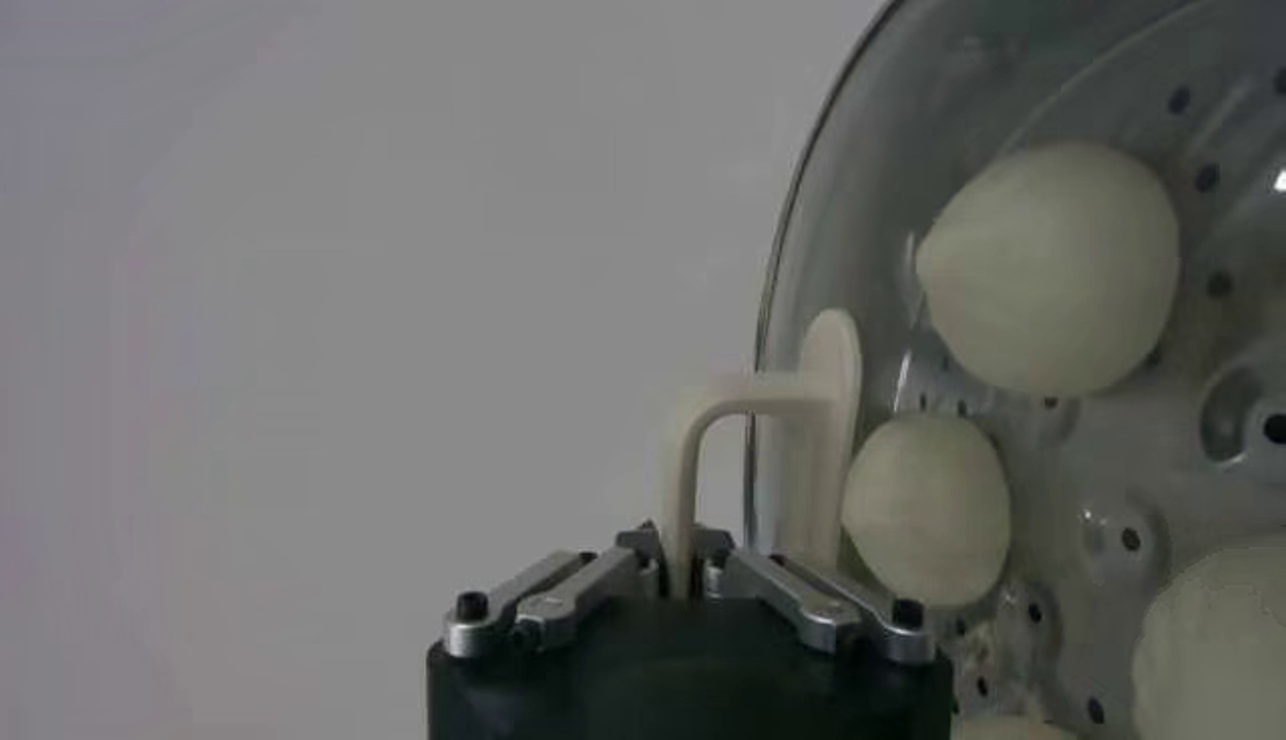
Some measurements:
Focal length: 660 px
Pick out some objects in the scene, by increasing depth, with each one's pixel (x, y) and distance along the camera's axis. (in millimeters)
white bun: [1053, 270]; 181 mm
white bun: [927, 497]; 235 mm

